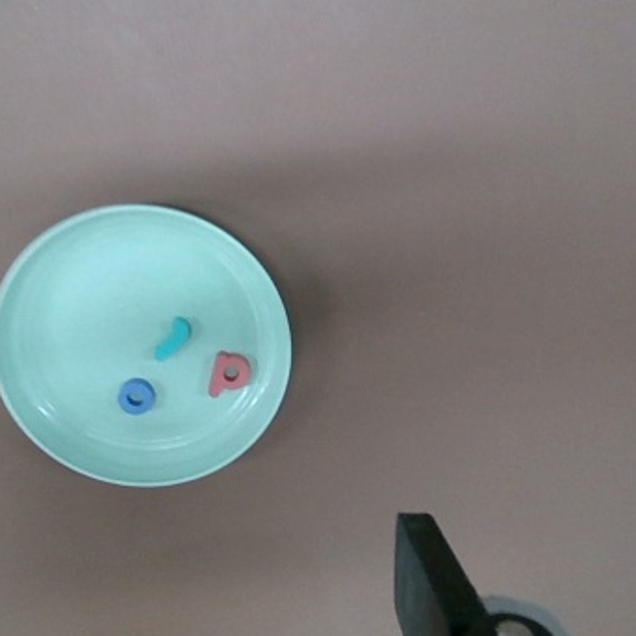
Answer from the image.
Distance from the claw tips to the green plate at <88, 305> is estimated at 0.34 m.
